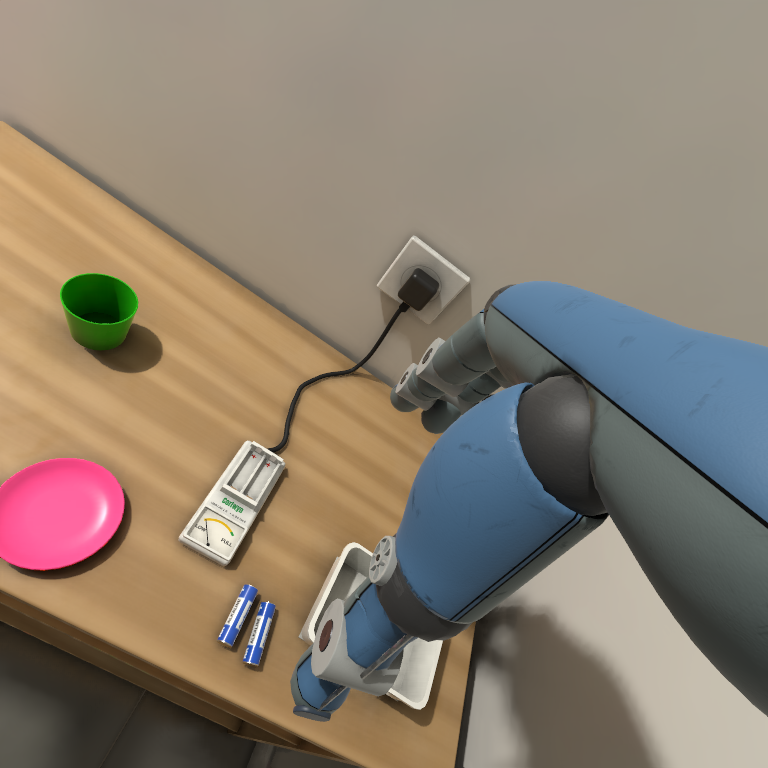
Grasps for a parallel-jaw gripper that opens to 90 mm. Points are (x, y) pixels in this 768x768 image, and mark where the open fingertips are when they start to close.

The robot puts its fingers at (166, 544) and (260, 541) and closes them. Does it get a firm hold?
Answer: No

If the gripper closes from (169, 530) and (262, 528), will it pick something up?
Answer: Yes

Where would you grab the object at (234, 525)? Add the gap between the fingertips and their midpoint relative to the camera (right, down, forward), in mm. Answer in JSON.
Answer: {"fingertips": [[204, 480], [267, 517]], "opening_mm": 74, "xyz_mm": [-150, 118, 439]}

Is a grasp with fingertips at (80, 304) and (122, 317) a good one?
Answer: No

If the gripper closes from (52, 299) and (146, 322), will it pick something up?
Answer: Yes

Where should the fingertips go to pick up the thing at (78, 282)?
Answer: [[46, 311], [147, 322]]

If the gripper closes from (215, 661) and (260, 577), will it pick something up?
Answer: Yes

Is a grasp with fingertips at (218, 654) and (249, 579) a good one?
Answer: Yes

